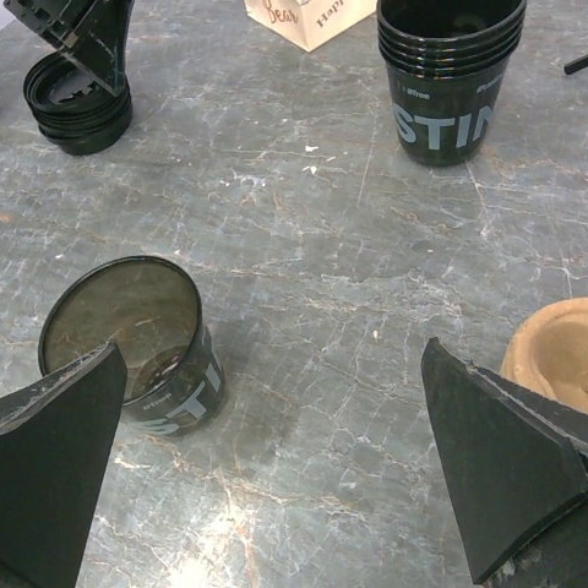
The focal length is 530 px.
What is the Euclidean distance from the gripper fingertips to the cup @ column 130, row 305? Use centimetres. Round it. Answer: ~18 centimetres
